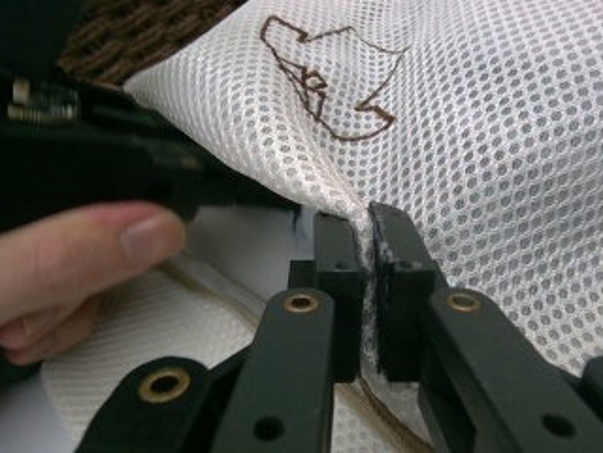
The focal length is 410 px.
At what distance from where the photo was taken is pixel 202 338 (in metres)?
0.16

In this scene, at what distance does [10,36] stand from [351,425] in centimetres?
14.0

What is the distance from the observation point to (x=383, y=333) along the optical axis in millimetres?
81

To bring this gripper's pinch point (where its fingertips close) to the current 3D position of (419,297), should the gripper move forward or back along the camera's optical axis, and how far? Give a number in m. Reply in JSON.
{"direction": "back", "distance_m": 0.036}

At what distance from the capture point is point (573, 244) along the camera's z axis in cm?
11.0

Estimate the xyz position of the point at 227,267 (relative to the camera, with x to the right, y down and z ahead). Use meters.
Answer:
(-0.031, 0.017, 0.179)

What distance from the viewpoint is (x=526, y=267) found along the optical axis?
10.7cm

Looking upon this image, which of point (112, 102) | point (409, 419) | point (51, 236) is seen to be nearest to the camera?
point (409, 419)

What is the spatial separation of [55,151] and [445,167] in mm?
107

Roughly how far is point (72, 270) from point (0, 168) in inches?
1.25

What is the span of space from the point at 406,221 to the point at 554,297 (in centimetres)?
5.0

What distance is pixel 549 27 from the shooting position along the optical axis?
11.5 centimetres

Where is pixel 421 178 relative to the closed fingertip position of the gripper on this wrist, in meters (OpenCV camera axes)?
(0.017, -0.020, 0.005)

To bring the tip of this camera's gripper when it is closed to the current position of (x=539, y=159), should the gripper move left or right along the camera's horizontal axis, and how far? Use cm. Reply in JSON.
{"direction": "right", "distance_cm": 4.3}

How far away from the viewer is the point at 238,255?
0.18 metres

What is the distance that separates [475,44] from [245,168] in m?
0.09

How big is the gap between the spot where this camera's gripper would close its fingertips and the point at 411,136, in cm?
4.2

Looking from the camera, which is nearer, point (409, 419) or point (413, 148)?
point (409, 419)

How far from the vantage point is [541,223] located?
108 mm

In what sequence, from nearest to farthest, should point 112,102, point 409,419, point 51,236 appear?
point 409,419 → point 51,236 → point 112,102

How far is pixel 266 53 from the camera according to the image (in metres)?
0.14

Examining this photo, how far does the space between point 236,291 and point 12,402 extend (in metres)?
0.10

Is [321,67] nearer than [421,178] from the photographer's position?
No

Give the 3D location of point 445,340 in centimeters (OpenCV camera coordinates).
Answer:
(2.3, 1.8, 6.4)

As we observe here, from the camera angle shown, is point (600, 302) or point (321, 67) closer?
point (600, 302)

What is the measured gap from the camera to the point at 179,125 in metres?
0.14

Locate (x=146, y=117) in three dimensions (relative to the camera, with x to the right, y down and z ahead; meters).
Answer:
(-0.055, -0.039, 0.150)
